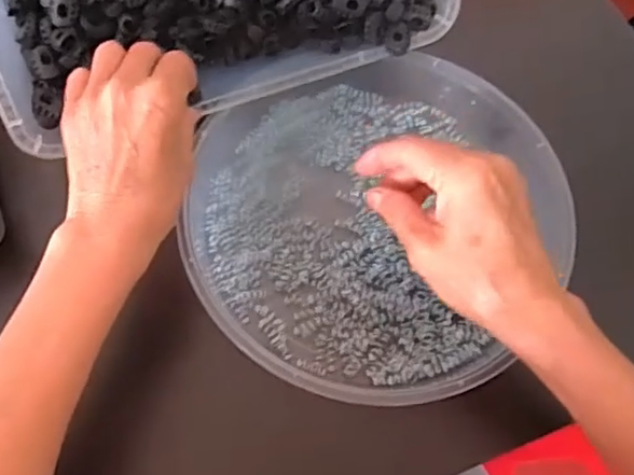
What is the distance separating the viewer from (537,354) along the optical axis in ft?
1.025

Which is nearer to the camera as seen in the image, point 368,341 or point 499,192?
point 499,192

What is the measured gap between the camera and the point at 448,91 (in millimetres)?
448

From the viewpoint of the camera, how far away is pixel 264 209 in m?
0.424

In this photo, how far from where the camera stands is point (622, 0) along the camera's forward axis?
3.024 feet

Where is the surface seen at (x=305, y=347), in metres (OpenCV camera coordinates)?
(-0.007, 0.065, 0.386)

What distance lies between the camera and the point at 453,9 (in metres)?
0.436

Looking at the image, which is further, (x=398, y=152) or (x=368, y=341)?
(x=368, y=341)

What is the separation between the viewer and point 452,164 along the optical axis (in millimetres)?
318

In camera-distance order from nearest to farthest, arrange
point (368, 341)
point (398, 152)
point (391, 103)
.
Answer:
point (398, 152) → point (368, 341) → point (391, 103)

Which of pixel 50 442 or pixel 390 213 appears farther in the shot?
pixel 390 213

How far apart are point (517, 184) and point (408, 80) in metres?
0.158

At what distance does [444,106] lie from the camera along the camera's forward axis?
1.489 ft

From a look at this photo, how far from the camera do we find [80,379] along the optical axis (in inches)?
12.04

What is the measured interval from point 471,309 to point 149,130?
183 millimetres

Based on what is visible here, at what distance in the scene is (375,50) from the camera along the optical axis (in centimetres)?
43.3

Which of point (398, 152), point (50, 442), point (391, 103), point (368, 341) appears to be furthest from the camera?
point (391, 103)

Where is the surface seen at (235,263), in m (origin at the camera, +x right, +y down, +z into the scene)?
(-0.051, 0.016, 0.405)

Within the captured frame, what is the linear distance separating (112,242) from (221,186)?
0.412ft

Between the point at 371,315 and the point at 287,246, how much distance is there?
0.226 ft

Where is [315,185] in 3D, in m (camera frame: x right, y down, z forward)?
(-0.001, -0.035, 0.432)

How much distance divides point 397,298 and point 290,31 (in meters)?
0.192

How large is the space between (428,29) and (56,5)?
0.241 metres
